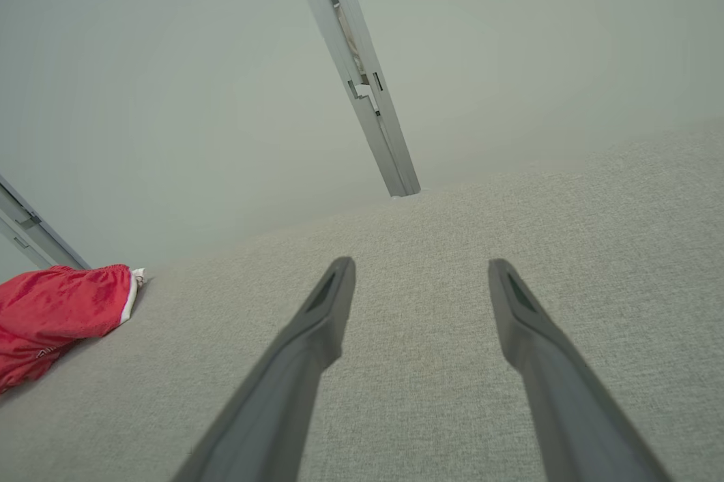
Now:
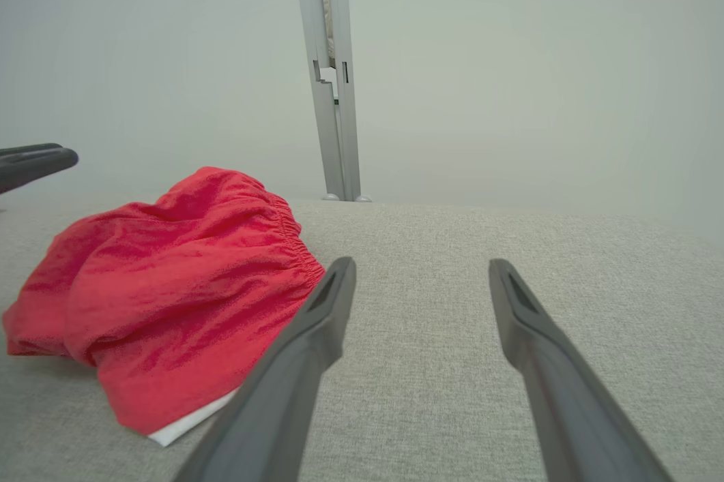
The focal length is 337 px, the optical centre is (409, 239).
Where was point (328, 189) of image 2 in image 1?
[390, 192]
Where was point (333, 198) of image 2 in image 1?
[394, 198]
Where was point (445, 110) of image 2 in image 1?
[478, 85]
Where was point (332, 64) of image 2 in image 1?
[365, 80]
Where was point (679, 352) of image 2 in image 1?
out of view
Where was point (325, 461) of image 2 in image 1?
[457, 391]
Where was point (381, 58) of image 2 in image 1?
[405, 58]
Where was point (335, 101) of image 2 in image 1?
[376, 112]
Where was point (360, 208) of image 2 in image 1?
[426, 196]
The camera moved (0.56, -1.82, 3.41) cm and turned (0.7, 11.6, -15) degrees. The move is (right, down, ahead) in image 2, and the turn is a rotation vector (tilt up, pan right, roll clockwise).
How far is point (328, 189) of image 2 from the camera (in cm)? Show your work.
Same point in image 1: (390, 192)
Lens distortion: small
Without the rotation = (390, 192) rotated by (-0.7, -11.6, 15) degrees = (334, 182)
Shift in y = 182 - 189 = -7 px, too small to triangulate
Depth ≈ 73.5 cm
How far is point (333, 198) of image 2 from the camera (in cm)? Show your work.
Same point in image 1: (394, 198)
Lens distortion: small
Without the rotation = (394, 198) rotated by (-0.7, -11.6, 15) degrees = (336, 190)
Shift in y = 190 - 198 = -8 px, too small to triangulate
Depth ≈ 73.4 cm
